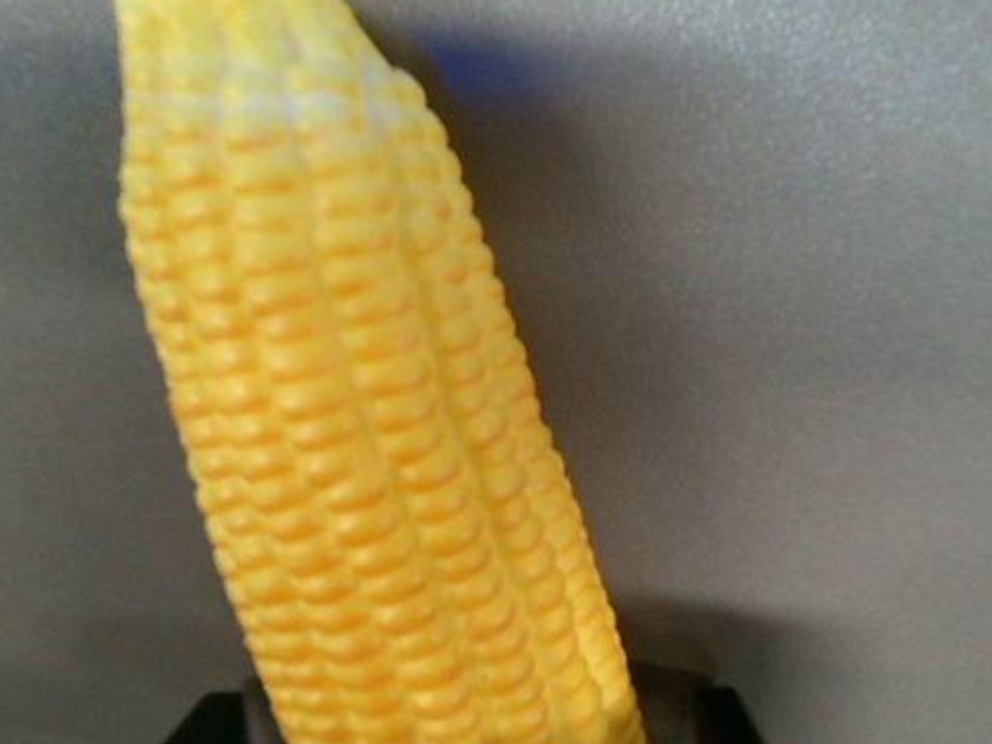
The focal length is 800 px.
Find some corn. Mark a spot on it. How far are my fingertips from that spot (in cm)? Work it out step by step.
Where the fingertips would meet: at (474, 703), depth ≈ 16.4 cm
Corn: at (386, 496), depth ≈ 9.5 cm
Forward = object depth − fingertip depth = 9.5 − 16.4 = -6.9 cm
Right of the fingertips ≈ -0.6 cm
Down from the fingertips ≈ -5.0 cm
Total distance = √(forward² + right² + down²) = √((-6.9)² + (-0.6)² + (-5.0)²) = 8.5 cm
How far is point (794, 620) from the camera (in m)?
0.135
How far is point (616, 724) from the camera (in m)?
0.116
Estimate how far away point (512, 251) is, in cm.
11.4
